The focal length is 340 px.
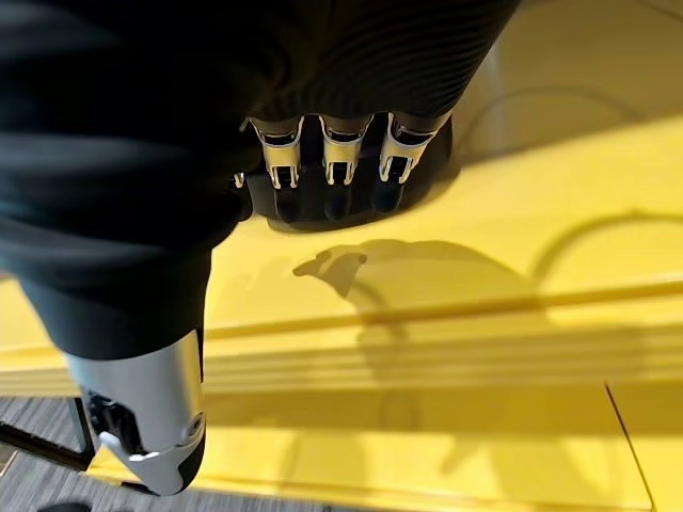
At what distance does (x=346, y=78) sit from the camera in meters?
0.08

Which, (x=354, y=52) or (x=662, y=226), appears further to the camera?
(x=662, y=226)

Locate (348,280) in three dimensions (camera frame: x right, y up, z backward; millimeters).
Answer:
(13, -4, -194)

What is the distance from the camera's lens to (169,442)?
87mm

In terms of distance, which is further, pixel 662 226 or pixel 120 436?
pixel 662 226

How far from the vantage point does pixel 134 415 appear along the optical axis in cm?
7.9

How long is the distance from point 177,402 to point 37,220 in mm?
51

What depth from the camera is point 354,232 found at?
8.82 inches

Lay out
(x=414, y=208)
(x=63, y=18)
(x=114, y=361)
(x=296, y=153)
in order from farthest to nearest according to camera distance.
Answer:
(x=414, y=208)
(x=296, y=153)
(x=114, y=361)
(x=63, y=18)

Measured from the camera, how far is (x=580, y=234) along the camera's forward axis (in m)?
0.17

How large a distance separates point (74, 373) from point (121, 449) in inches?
0.89

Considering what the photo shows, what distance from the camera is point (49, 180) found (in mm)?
46

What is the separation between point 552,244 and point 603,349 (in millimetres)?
54

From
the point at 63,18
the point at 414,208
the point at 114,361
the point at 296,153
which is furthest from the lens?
the point at 414,208

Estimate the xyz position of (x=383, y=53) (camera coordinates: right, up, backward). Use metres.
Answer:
(0.013, 0.050, -0.077)

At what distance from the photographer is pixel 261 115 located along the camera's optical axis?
0.10m

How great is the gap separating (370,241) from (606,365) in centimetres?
12.9

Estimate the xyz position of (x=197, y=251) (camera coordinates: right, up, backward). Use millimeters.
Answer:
(-23, 4, -61)

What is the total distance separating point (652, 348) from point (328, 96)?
0.536 ft

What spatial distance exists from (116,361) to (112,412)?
0.046ft

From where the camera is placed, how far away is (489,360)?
159 mm

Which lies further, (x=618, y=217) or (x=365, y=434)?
(x=365, y=434)

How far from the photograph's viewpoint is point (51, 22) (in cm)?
4.0
